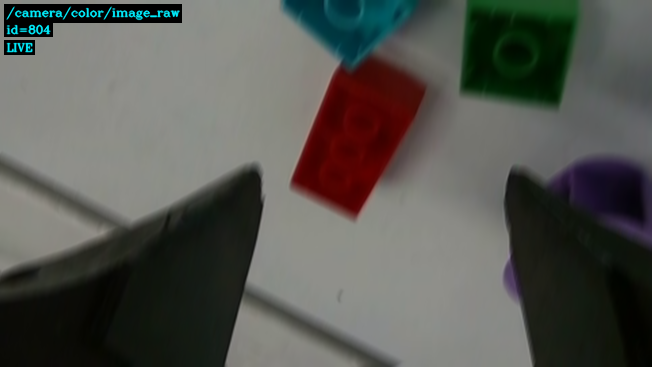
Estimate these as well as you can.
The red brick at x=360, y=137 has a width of 3.2 cm.
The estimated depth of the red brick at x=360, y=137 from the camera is 19.6 cm.
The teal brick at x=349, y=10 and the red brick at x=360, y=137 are 4.9 cm apart.
